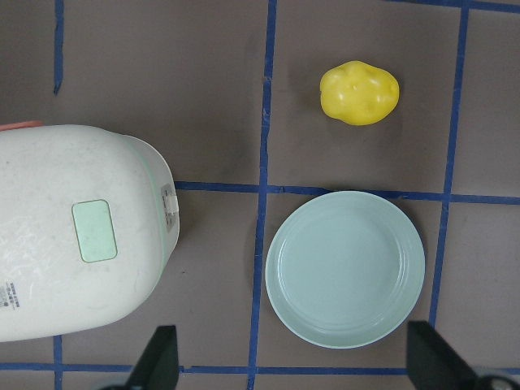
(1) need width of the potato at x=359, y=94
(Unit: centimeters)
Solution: 9.1
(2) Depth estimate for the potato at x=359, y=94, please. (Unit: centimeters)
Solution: 41.8
